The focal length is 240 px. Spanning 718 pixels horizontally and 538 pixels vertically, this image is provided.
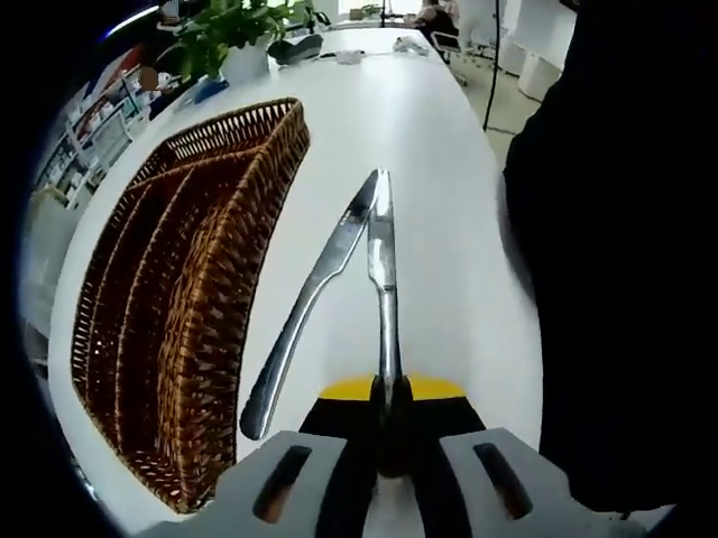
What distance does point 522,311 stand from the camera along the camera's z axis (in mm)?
139

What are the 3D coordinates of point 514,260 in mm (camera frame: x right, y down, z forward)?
(99, -11, 155)

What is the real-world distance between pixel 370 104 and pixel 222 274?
11.07 inches

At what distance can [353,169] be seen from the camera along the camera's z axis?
0.193m

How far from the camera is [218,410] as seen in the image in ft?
0.313

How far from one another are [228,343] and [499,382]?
0.539ft

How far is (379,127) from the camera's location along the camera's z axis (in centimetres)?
22.7

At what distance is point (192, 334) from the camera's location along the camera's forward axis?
0.281 feet

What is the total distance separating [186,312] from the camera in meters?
0.132

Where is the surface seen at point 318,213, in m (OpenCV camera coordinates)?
(-0.048, -0.048, 0.172)

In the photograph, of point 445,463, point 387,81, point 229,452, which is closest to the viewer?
point 445,463

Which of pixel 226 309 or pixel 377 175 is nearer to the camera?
pixel 226 309

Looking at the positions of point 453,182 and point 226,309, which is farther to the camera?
point 453,182

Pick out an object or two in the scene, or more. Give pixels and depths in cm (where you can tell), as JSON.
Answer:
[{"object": "wicker tray", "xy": [167, 293]}, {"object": "table knife", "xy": [383, 269], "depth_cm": 14.7}]

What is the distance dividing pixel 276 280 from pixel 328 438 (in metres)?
0.112

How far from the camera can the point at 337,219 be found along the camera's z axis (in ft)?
0.554

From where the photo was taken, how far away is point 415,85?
0.976 ft

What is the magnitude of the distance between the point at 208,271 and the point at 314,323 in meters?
0.069
